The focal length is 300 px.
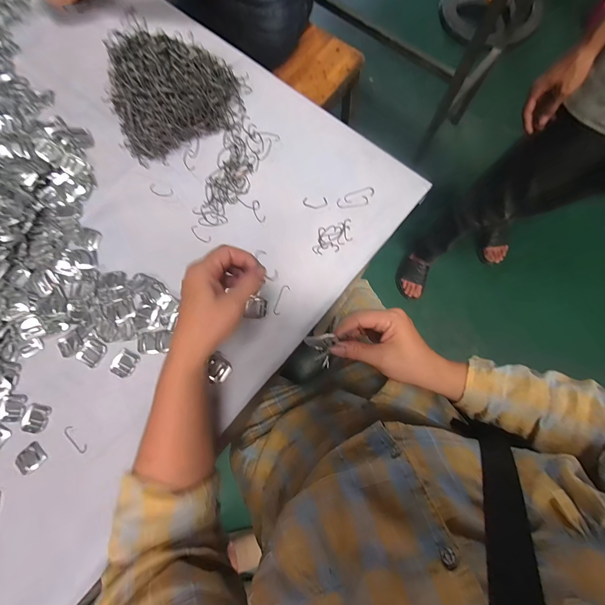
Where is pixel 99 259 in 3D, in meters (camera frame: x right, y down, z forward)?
(-0.306, -0.065, 0.455)

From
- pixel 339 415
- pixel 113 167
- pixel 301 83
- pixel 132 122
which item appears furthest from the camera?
pixel 301 83

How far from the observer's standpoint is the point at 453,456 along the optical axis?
0.258 metres

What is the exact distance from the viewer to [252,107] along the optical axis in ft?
1.629

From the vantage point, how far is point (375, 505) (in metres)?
0.230

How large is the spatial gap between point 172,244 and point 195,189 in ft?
0.305

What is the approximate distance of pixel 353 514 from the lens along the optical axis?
0.223m

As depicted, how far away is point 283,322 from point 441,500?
27.0 cm

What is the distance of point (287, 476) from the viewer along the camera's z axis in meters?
0.365

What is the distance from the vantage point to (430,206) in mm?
1331

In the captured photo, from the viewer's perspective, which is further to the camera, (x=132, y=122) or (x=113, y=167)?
(x=113, y=167)

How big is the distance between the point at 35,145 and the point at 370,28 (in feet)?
3.827

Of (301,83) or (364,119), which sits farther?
(364,119)

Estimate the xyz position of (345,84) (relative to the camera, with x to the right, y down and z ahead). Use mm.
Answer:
(103, -522, 723)

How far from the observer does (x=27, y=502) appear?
0.390 m

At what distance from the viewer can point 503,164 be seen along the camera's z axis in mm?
686

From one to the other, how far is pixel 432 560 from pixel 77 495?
433 millimetres

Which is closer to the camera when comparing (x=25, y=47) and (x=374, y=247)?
(x=374, y=247)

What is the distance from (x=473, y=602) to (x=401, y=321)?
0.204 m

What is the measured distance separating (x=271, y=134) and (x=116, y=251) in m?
0.302

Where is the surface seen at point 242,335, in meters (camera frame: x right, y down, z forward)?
(-0.084, 0.046, 0.422)

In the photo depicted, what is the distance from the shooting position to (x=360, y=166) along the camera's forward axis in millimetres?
465

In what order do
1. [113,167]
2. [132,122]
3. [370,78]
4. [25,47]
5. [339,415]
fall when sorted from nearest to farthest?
1. [339,415]
2. [132,122]
3. [113,167]
4. [25,47]
5. [370,78]
